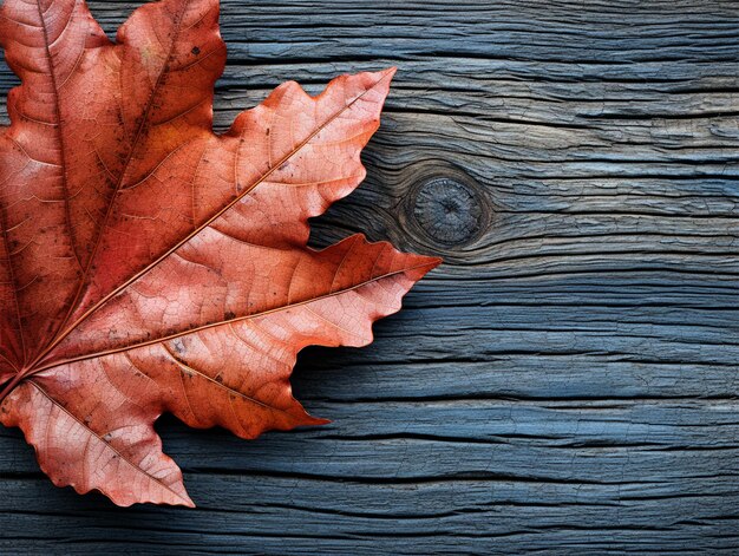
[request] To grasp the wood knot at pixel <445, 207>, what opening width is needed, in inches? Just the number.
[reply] 0.8
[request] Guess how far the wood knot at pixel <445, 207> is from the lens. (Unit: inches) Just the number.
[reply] 10.0
